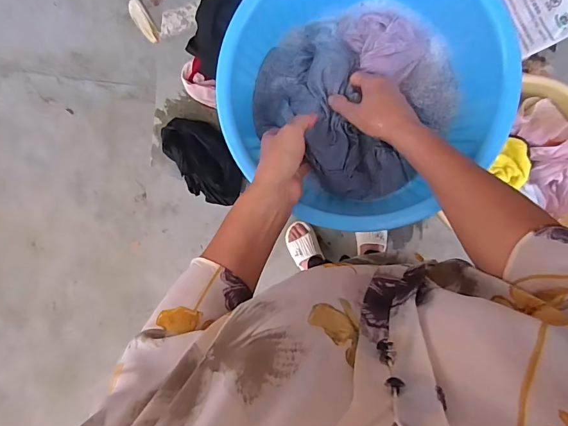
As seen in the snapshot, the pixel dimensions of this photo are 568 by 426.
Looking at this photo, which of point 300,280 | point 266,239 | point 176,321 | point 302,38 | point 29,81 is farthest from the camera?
point 29,81

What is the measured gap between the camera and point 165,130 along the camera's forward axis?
3.309 ft

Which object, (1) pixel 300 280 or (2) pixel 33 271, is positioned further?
(2) pixel 33 271

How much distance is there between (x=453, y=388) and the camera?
0.237m

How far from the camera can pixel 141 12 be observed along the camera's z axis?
1.495 meters

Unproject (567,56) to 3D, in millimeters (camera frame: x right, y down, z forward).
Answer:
(1000, -554, 1435)

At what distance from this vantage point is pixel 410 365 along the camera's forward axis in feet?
0.862

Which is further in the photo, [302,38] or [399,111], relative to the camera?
[302,38]

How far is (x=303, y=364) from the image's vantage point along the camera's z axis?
0.254 metres

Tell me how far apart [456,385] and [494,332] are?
4.7 cm

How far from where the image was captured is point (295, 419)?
0.218m

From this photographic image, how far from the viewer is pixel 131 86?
156.9 cm

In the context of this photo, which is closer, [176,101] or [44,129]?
[176,101]

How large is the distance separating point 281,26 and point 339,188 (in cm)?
24.7

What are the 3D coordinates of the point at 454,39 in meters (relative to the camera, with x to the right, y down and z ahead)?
(0.227, -0.233, 0.537)

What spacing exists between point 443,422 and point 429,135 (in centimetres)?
31.4

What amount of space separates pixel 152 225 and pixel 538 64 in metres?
1.390

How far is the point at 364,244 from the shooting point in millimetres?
1479

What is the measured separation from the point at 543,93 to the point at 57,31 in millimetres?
1691

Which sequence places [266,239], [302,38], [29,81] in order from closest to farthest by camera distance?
[266,239], [302,38], [29,81]

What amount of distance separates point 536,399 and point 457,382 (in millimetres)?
38

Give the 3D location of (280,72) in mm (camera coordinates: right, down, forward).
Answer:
(-6, -214, 595)

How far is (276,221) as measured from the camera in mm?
435
